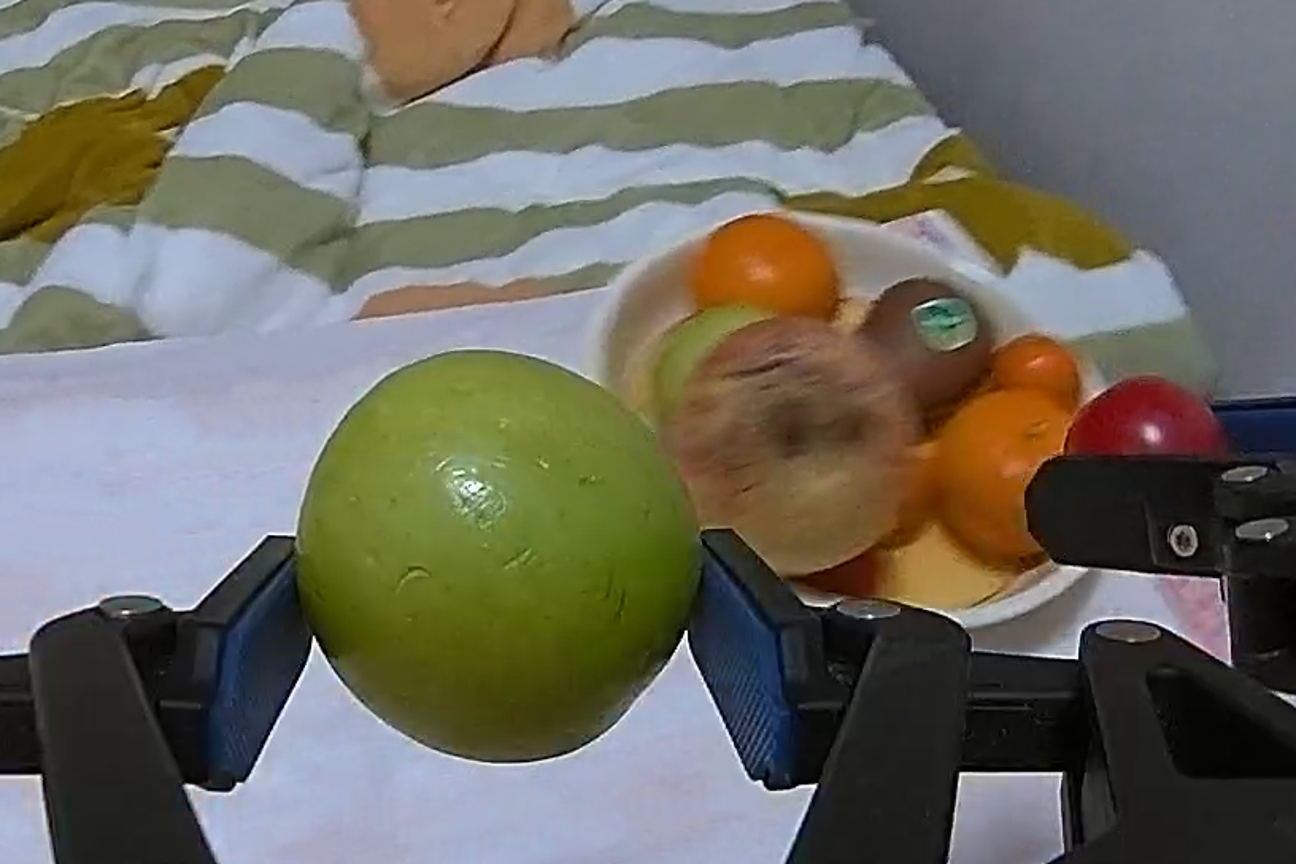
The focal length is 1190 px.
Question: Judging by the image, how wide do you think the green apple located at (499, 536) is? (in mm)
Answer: 47

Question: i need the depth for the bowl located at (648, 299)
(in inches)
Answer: 17.5

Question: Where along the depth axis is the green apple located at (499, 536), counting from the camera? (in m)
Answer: 0.125

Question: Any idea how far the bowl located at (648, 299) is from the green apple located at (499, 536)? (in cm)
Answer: 32.4

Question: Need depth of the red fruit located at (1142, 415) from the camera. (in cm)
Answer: 18.0

